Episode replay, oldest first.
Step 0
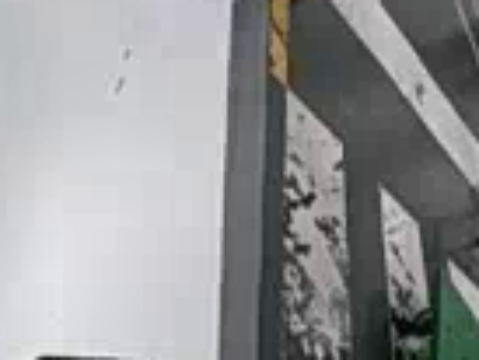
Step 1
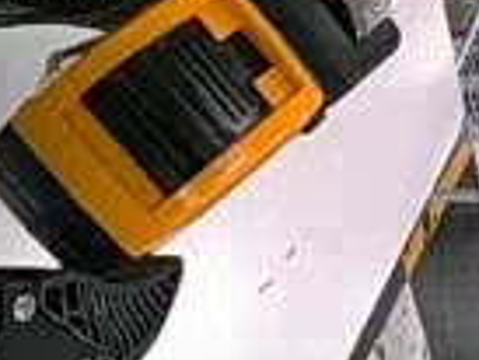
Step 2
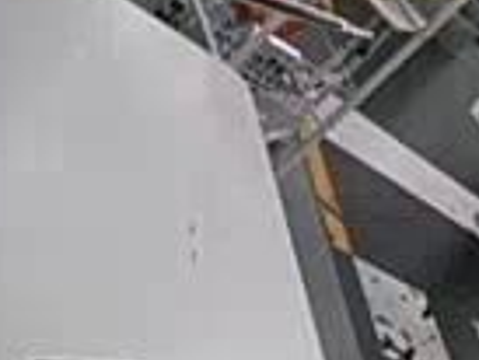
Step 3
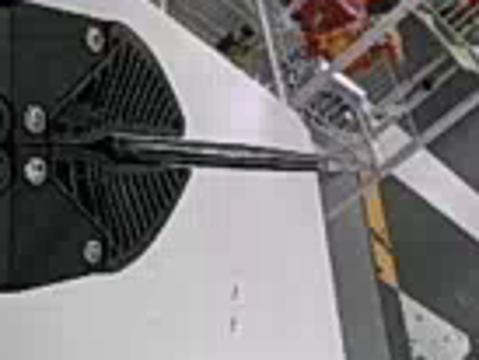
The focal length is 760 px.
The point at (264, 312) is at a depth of 2.3 ft.
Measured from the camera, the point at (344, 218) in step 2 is 9.7 ft away.
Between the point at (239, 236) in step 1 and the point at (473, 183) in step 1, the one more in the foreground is the point at (239, 236) in step 1.
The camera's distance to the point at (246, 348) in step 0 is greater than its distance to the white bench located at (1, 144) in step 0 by 4.9 ft.
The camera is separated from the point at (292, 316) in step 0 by 7.4 ft.
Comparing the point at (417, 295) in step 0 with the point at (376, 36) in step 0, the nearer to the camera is the point at (417, 295) in step 0.
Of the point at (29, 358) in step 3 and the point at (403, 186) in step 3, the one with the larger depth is the point at (403, 186) in step 3.
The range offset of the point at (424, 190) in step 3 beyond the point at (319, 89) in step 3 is 7.3 ft.
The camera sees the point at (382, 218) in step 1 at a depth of 2.3 ft.
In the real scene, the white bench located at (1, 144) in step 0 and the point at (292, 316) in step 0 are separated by 5.9 ft, point to point.
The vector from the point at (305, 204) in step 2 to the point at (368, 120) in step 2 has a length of 4.7 ft.
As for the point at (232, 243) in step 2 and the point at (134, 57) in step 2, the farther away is the point at (134, 57) in step 2.
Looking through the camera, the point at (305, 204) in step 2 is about 9.2 ft away.
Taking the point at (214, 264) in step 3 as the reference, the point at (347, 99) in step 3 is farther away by 2.4 ft.
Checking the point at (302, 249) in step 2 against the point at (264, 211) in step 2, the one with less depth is the point at (264, 211) in step 2.
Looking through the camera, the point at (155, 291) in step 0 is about 2.0 ft away.
